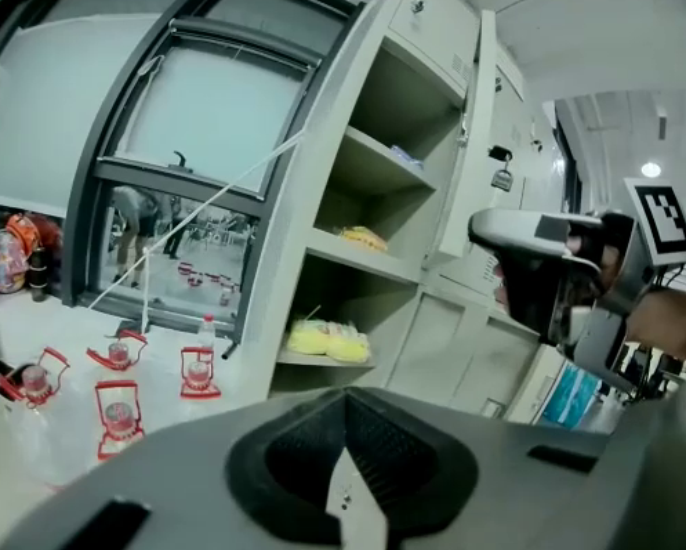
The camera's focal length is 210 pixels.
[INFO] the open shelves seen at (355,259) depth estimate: 33.6 centimeters
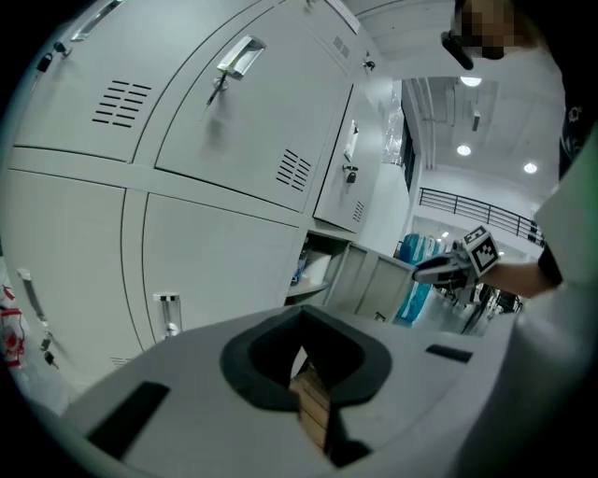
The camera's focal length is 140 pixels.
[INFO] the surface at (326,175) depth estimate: 30.7 centimeters
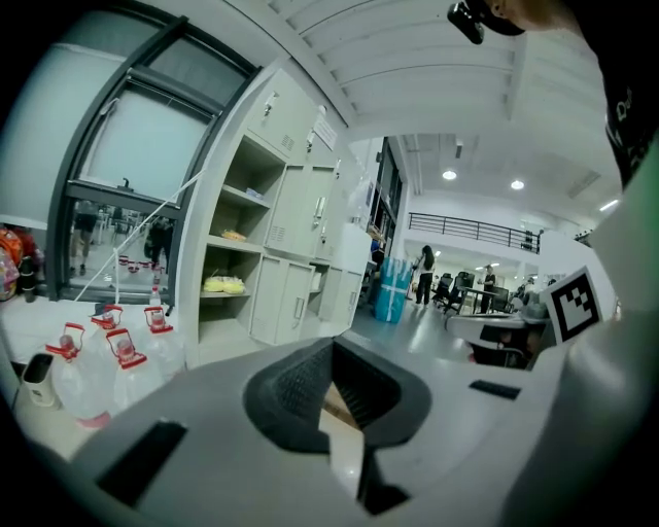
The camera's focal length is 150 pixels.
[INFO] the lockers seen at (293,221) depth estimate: 65.1 centimeters
